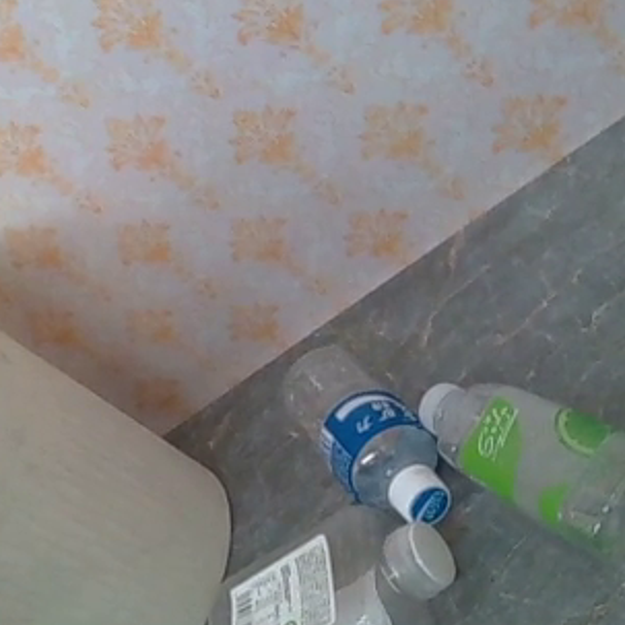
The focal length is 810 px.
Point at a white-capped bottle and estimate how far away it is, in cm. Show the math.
Position in the image: (599, 483)
Opposite edges: (528, 512), (578, 413)
Span in pixels = √((578 − 528)² + (512 − 413)²) = 111 px
True span ≈ 5.3 cm
Depth = focal length × true span ÷ span in pixels = 810 × 5.3 ÷ 111 = 38.7 cm
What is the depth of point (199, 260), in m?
0.68
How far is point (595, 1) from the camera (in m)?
0.51
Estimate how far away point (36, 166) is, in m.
0.61
